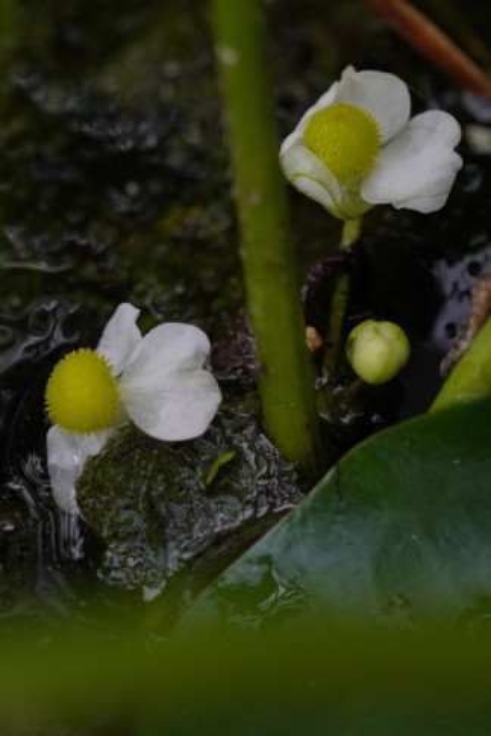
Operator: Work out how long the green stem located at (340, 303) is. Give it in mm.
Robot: I make the green stem located at (340, 303) about 26 millimeters.
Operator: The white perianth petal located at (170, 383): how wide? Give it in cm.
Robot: Approximately 1.8 centimeters.
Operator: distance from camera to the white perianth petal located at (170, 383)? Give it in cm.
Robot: That's 25.1 centimeters.
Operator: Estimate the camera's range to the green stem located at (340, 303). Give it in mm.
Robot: About 280 millimeters.
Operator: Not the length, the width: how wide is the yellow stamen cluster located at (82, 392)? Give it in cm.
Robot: I'd estimate 1.3 centimeters.
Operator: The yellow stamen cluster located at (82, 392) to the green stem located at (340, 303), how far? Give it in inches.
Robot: I get 2.1 inches.
